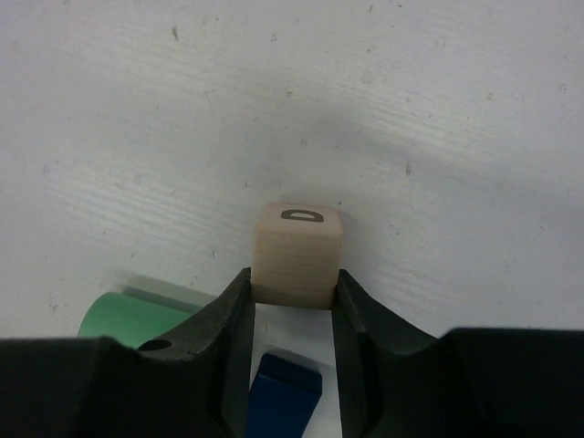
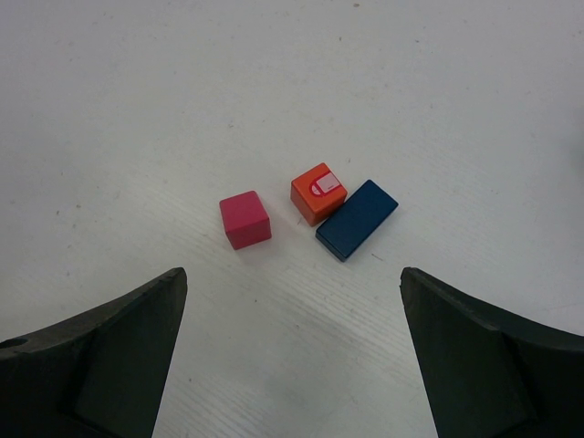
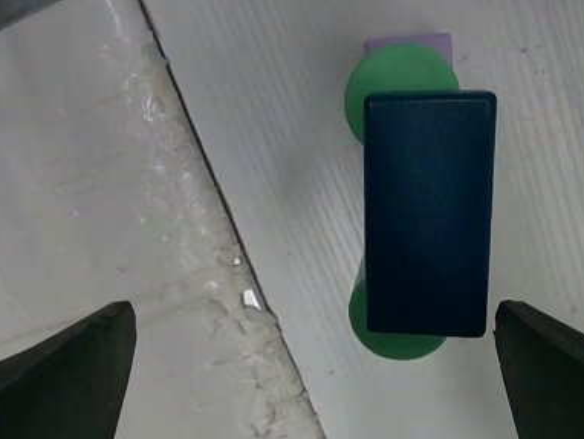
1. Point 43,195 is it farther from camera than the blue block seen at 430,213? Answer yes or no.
yes
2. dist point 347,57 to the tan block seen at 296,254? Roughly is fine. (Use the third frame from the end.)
~3 in
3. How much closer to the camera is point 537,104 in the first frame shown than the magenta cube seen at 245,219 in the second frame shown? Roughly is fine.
4 in
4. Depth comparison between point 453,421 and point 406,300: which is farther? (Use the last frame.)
point 453,421
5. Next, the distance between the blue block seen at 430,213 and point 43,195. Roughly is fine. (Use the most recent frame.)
~7 in
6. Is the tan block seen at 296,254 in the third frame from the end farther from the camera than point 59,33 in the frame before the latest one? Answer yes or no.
no
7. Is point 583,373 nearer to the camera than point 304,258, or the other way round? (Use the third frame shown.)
point 583,373
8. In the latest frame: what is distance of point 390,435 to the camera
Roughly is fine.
~11 in
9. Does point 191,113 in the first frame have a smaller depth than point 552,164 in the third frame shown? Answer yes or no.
yes
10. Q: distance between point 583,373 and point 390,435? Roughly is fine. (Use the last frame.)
~7 in
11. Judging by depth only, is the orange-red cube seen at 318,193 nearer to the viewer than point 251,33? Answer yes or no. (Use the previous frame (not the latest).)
yes
